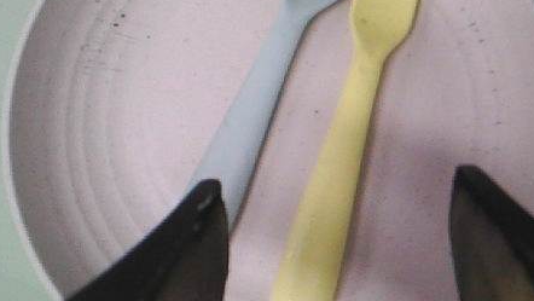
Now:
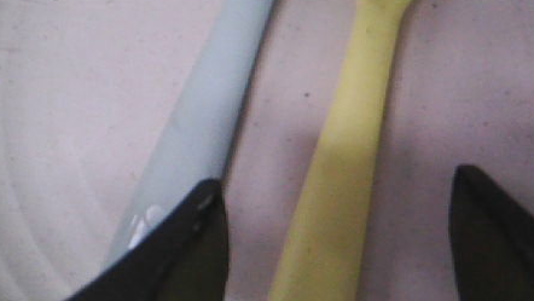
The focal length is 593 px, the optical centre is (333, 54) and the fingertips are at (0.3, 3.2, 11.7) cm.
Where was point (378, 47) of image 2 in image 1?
[367, 81]
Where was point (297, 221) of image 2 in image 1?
[306, 198]
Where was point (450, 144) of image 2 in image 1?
[416, 151]
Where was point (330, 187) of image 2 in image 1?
[330, 177]
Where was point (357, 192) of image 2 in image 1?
[349, 181]
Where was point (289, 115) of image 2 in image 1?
[303, 125]
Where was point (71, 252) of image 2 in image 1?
[147, 211]
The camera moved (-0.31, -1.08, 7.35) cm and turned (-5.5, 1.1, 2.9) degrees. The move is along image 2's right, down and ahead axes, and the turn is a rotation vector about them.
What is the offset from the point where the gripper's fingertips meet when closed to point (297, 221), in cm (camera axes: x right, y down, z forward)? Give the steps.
Same point in image 1: (306, 198)
Lens distortion: small
Corrected for the turn = (306, 198) rotated by (5.5, -1.1, -2.9) degrees = (301, 140)
Shift in y = 140 - 221 = -81 px
Pixels from centre = 140 - 54 = 86 px
Depth = (focal length · move down - pixels from centre · move ahead) / shift = (593 · (-1.08) - 86 · 7.35) / (-81) = (-640.44 - 632.1) / (-81) = -1272.54 / (-81) = 15.7 cm
Right of the camera = (x - centre x) · depth / focal length = (297 - 333) · 15.7 / 593 = -1.0 cm
Down from the camera = (y - centre y) · depth / focal length = (221 - 54) · 15.7 / 593 = 4.4 cm
Offset = (right, down, depth) - fingertips = (-1.0, 4.4, 15.7) - (0.3, 3.2, 11.7) = (-1.3, 1.2, 4.0) cm
Would the fingertips close on that exact spot? no
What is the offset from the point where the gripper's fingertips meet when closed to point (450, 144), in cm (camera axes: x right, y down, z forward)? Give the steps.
Same point in image 1: (416, 151)
Lens distortion: small
Corrected for the turn = (416, 151) rotated by (5.5, -1.1, -2.9) degrees = (407, 89)
Shift in y = 89 - 144 = -55 px
Pixels from centre = 89 - 54 = 35 px
Depth = (focal length · move down - pixels from centre · move ahead) / shift = (593 · (-1.08) - 35 · 7.35) / (-55) = (-640.44 - 257.25) / (-55) = -897.69 / (-55) = 16.3 cm
Right of the camera = (x - centre x) · depth / focal length = (450 - 333) · 16.3 / 593 = 3.2 cm
Down from the camera = (y - centre y) · depth / focal length = (144 - 54) · 16.3 / 593 = 2.5 cm
Offset = (right, down, depth) - fingertips = (3.2, 2.5, 16.3) - (0.3, 3.2, 11.7) = (2.9, -0.7, 4.6) cm
Would the fingertips close on that exact spot? no
